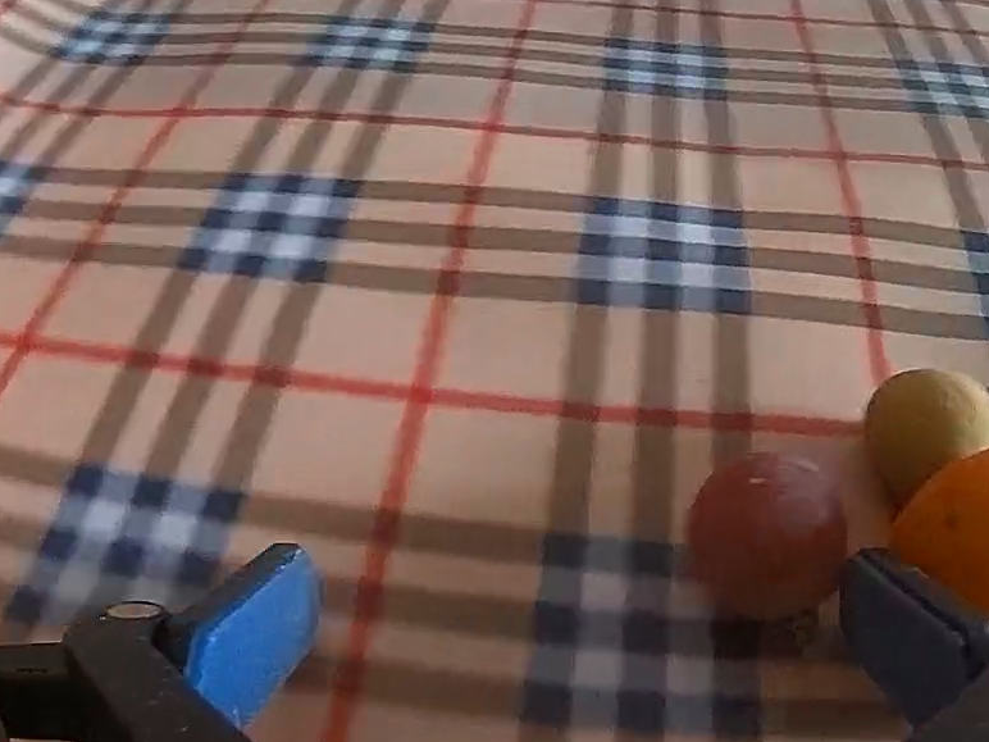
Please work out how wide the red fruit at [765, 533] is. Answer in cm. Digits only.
2.7
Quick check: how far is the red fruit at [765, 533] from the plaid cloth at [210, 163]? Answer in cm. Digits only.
18.4
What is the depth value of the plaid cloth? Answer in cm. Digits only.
25.1
